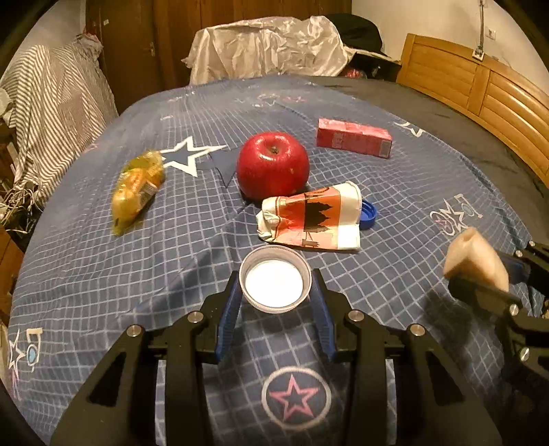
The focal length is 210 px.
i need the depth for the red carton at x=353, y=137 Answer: about 0.289 meters
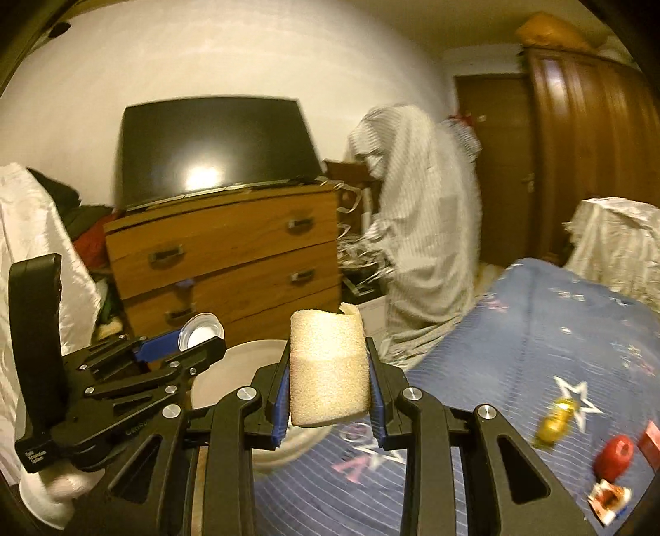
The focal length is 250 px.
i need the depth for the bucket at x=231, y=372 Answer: about 0.426 meters
